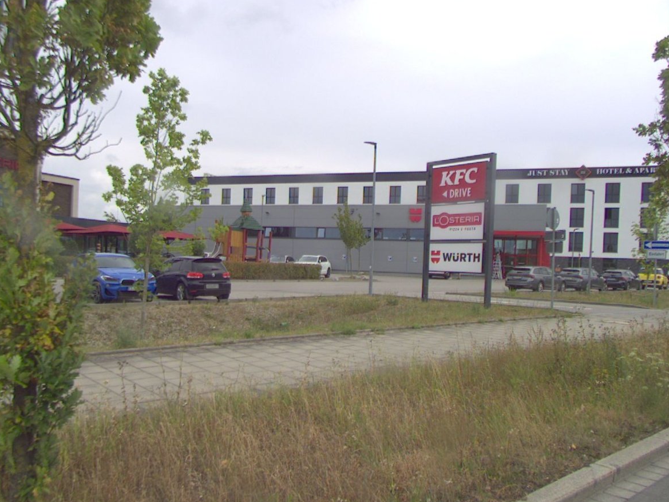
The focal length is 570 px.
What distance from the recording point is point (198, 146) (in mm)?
13100

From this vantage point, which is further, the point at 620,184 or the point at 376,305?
the point at 620,184

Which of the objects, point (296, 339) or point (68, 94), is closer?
point (68, 94)

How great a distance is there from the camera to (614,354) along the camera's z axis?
26.7 feet

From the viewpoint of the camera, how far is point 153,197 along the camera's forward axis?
41.4 feet

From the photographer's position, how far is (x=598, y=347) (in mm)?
9142

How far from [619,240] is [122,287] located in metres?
76.0

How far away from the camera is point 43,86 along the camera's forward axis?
2624mm

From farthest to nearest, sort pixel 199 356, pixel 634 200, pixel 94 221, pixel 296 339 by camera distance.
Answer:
1. pixel 634 200
2. pixel 94 221
3. pixel 296 339
4. pixel 199 356

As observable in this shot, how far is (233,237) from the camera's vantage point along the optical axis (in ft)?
119

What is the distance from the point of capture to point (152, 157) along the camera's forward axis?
12005 mm

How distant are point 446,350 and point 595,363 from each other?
2091mm

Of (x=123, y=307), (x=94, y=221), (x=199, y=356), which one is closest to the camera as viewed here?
(x=199, y=356)

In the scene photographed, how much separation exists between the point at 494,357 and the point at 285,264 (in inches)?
1095

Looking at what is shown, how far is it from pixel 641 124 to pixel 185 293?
42.3 feet

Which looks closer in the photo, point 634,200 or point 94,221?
point 94,221

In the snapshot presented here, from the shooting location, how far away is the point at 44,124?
293 centimetres

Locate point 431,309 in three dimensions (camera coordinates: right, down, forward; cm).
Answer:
(269, 161, 1637)

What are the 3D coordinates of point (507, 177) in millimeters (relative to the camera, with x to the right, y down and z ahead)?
(23852, -9752, 82831)

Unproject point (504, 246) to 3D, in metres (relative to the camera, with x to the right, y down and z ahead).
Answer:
(16.51, -0.37, 58.00)

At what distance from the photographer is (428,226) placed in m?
18.7

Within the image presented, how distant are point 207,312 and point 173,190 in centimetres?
582

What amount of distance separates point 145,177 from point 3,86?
10523 millimetres
